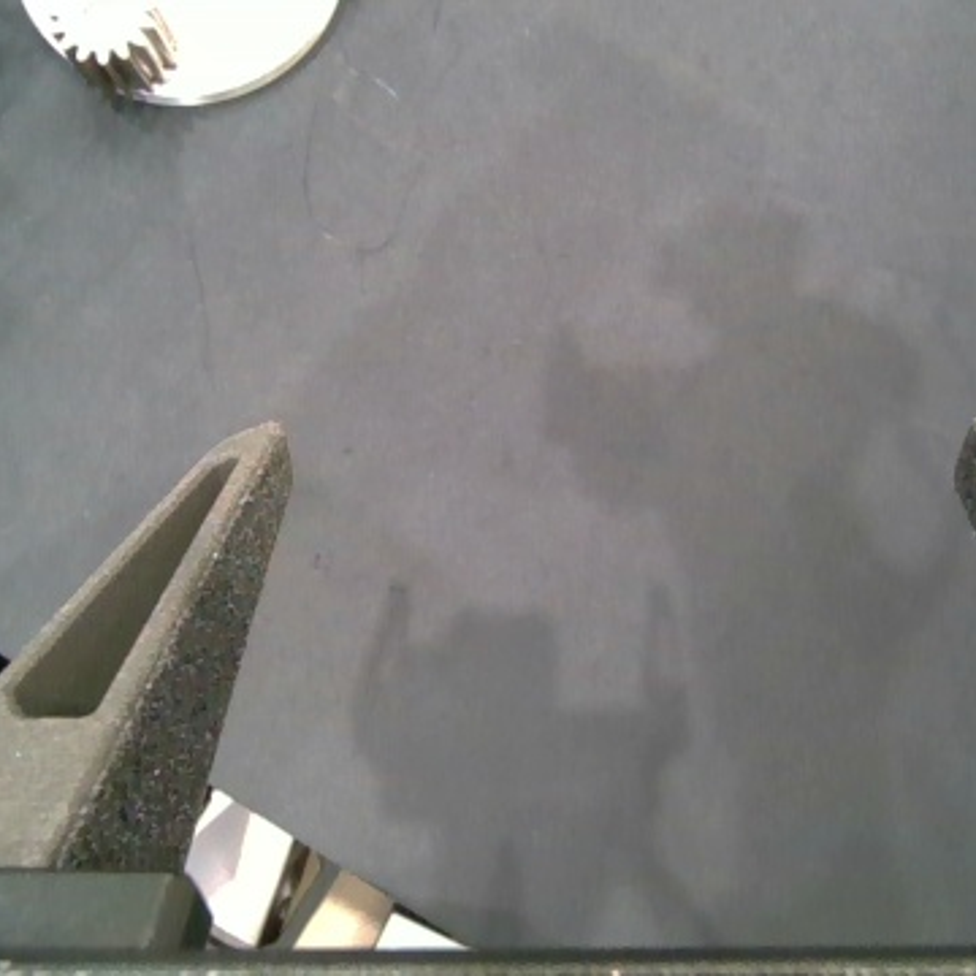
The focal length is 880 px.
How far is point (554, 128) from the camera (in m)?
0.376
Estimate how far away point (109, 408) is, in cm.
35.5
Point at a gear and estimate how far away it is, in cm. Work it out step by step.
Position in the image: (126, 66)
Endpoints: (61, 48), (174, 48)
Apparent span = 174 − 61 = 113 px
Actual span ≈ 4.5 cm
Distance from the camera = focal length × actual span ÷ apparent span = 880 × 4.5 ÷ 113 = 35.0 cm
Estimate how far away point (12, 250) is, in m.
0.360
